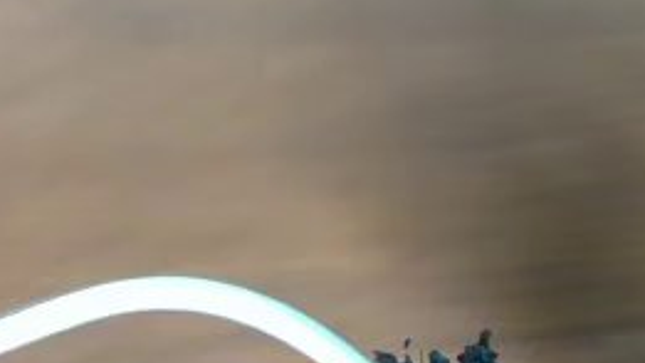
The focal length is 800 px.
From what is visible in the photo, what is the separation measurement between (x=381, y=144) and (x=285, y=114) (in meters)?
0.045

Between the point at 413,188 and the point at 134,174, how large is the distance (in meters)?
0.119

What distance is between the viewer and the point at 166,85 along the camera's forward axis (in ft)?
1.216

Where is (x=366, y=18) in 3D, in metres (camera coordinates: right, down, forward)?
(0.022, -0.077, 0.374)

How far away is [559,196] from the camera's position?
32.9cm

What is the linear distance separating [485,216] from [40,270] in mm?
182

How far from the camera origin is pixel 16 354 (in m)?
0.329

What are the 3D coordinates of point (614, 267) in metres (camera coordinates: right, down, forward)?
(0.119, 0.035, 0.315)

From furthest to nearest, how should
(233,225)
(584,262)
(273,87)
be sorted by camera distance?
(273,87)
(233,225)
(584,262)

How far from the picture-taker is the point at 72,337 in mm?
329

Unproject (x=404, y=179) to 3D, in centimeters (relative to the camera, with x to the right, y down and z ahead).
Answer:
(3.6, -0.1, 34.0)

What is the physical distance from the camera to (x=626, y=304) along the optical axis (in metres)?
0.308

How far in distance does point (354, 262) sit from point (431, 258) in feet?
0.102

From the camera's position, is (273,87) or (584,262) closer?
(584,262)

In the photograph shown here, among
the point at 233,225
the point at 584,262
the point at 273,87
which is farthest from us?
the point at 273,87

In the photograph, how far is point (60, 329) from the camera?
0.331 metres

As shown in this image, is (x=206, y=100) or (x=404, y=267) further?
(x=206, y=100)

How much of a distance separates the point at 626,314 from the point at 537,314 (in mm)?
35

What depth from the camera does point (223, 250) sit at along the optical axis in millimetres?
336

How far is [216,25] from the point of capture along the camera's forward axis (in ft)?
1.250

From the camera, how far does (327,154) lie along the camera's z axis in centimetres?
34.9

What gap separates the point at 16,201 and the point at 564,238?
23.0 centimetres
